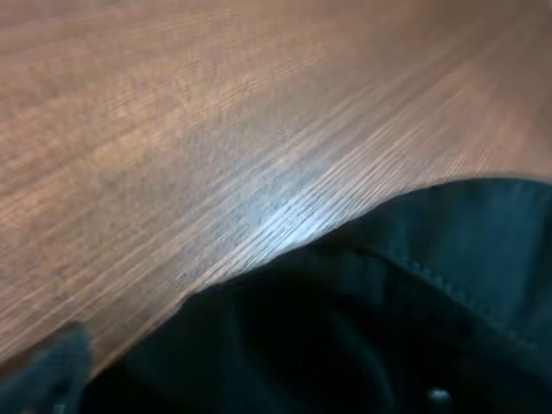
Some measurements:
**Find the depth of the point at column 151, row 166.**
~154 mm

**At what distance from the camera does the point at column 91, row 253 appear?**
~130 mm

**Looking at this photo, is the point at column 349, row 225 or the point at column 115, row 229 farther from where the picture was taken?**
The point at column 349, row 225

**By what amount is the point at column 447, row 282 deeper than the point at column 200, row 160?**
~39 mm

**distance camera the point at column 94, row 352**
~119 mm

**What distance separates the point at column 151, row 166 from the point at column 200, row 160?**
~23 mm

